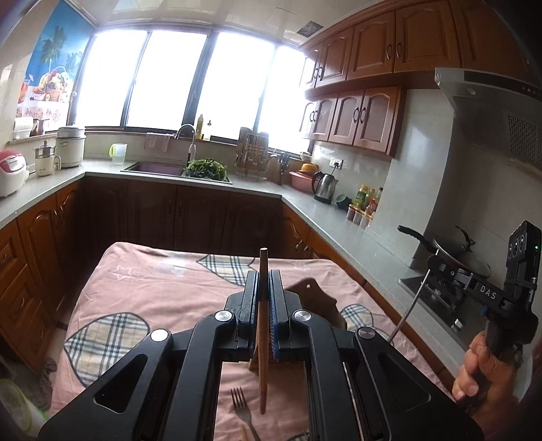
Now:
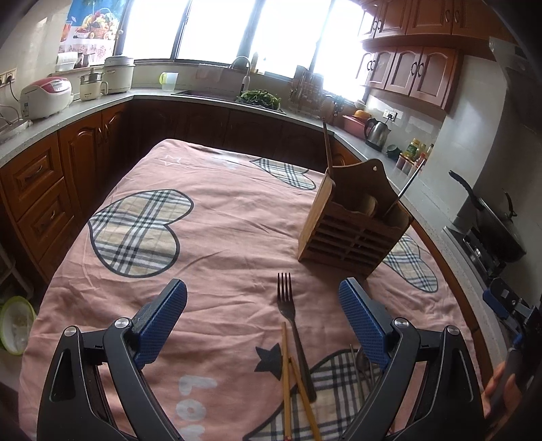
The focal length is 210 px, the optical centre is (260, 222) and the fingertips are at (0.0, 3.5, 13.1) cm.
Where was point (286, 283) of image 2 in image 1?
[238, 394]
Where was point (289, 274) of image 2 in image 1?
[240, 387]
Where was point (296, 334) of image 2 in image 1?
[254, 431]
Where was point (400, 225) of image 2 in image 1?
[340, 324]
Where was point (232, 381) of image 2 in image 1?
out of view
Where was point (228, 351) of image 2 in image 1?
out of view
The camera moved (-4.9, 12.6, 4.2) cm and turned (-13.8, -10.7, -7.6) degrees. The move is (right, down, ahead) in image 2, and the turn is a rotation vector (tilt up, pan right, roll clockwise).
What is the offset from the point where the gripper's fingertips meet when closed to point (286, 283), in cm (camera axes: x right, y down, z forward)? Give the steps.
Same point in image 1: (238, 394)
Lens distortion: too large to triangulate
Depth by eye ≈ 28.2 cm
Right of the camera ≈ 3.5 cm
Down from the camera ≈ 8.4 cm
Offset = (right, down, depth) - fingertips = (3.5, 8.4, 28.2) - (0.0, 3.5, 13.1) = (3.5, 4.9, 15.1) cm
Would closing now pinch that exact spot? no
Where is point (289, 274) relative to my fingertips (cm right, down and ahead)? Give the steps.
Same point in image 1: (240, 387)
Lens distortion: too large to triangulate
Depth by eye ≈ 28.9 cm
Right of the camera = (x - centre x) × depth / focal length = (289 - 260) × 28.9 / 210 = 4.0 cm
Down from the camera = (y - centre y) × depth / focal length = (274 - 222) × 28.9 / 210 = 7.2 cm
Offset = (right, down, depth) - fingertips = (4.0, 7.2, 28.9) - (0.0, 3.5, 13.1) = (4.0, 3.7, 15.8) cm
Would closing now pinch that exact spot? no
